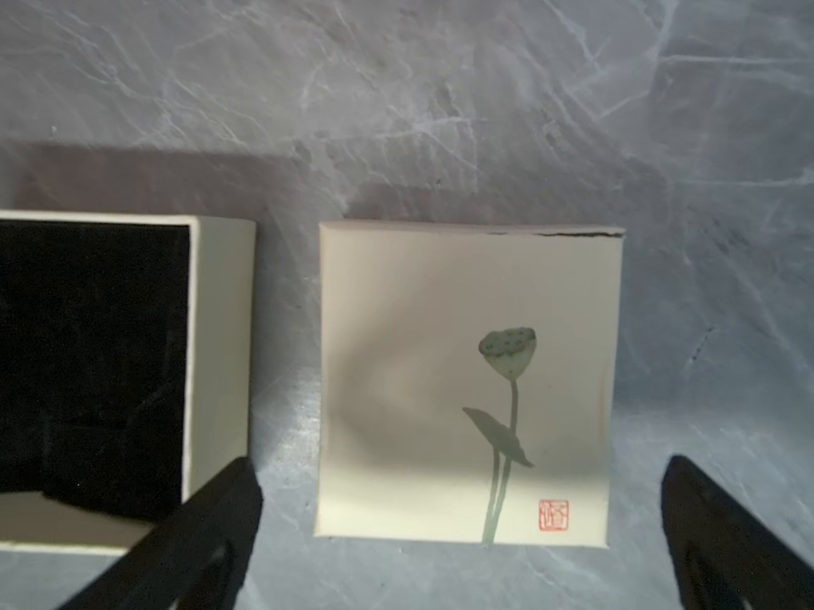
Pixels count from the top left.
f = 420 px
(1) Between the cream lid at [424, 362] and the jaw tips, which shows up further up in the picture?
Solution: the cream lid at [424, 362]
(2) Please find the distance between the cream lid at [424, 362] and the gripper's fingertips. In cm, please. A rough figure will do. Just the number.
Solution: 3
